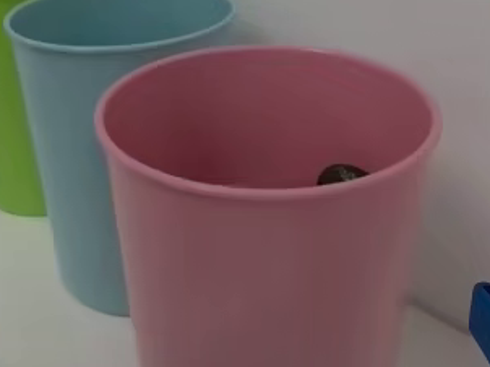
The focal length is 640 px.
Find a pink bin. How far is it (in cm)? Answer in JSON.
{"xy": [268, 335], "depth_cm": 27.8}
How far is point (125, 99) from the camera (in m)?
0.337
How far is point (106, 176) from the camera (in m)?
0.429
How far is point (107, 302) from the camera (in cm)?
48.8
